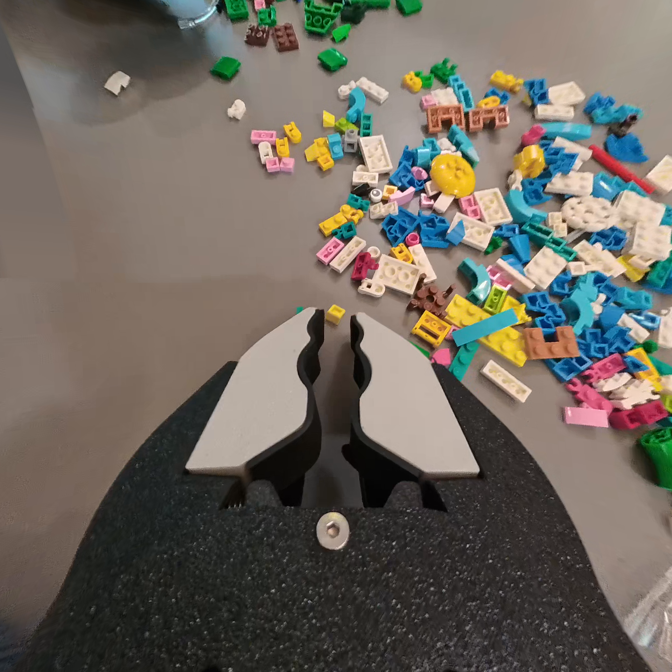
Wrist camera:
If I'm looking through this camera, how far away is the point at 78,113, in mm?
198 mm.
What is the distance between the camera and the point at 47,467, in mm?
135 mm.
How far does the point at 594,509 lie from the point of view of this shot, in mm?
131 mm.
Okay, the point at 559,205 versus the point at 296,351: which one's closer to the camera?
The point at 296,351.
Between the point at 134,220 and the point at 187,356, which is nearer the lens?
The point at 187,356.
